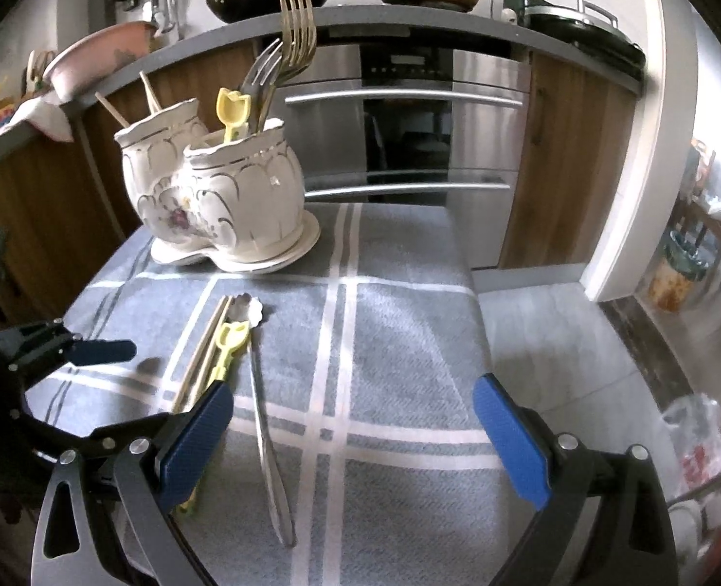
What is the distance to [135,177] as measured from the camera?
0.179 m

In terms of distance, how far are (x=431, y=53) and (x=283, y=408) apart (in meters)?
0.638

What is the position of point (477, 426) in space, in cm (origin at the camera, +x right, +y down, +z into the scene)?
(6.3, 7.1, 14.2)

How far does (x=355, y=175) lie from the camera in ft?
2.036

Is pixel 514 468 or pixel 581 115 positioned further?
pixel 581 115

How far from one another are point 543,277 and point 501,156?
49.8 cm

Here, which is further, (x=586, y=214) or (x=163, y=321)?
(x=586, y=214)

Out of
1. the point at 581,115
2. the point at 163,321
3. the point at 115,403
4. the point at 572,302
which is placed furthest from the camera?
the point at 572,302

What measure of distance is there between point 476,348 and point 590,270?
1039 millimetres

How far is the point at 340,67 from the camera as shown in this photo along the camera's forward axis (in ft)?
1.496

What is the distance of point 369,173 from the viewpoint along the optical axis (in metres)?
0.620

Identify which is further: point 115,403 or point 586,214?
point 586,214

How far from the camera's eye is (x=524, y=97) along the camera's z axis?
19.55 inches

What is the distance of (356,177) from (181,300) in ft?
1.629

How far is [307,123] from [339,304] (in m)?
0.478

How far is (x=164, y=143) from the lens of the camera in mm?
175

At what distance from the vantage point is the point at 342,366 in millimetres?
177

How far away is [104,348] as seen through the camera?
151 mm

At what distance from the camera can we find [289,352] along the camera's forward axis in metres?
0.186

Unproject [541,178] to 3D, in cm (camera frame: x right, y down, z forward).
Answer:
(47.5, -30.1, 64.2)

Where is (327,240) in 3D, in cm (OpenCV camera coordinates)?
(-3.0, -4.8, 27.0)

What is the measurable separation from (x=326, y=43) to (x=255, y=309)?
0.537 metres

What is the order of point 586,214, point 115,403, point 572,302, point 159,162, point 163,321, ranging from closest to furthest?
point 115,403 < point 159,162 < point 163,321 < point 586,214 < point 572,302
